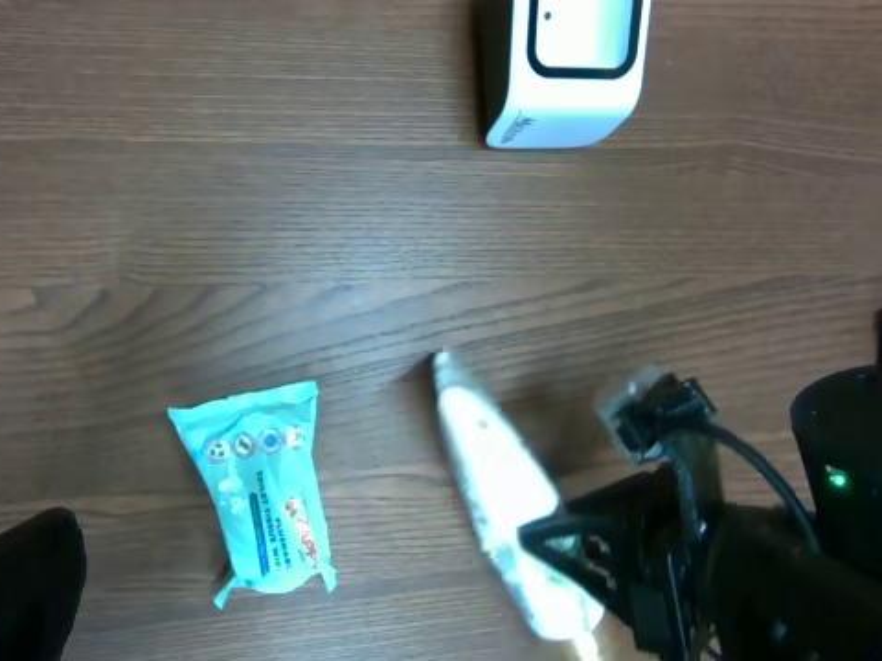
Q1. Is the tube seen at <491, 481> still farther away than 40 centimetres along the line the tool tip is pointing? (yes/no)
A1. No.

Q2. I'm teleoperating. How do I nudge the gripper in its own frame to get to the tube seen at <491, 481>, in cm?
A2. Right 6.3 centimetres / down 17.1 centimetres / forward 21.8 centimetres.

